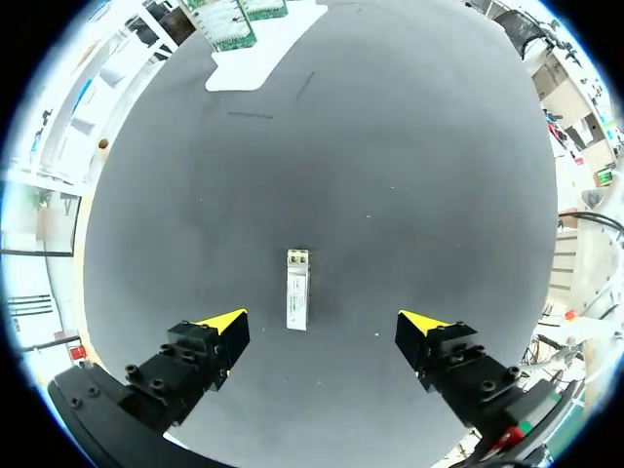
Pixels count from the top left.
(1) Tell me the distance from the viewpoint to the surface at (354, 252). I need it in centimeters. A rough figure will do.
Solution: 14 cm
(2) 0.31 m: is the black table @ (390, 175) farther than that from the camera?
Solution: No
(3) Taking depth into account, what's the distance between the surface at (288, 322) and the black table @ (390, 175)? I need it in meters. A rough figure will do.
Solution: 0.13 m
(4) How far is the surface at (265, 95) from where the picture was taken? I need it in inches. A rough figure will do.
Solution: 6 in
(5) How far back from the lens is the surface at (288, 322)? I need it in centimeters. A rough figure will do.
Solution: 13 cm
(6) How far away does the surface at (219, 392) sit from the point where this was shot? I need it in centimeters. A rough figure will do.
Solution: 13 cm
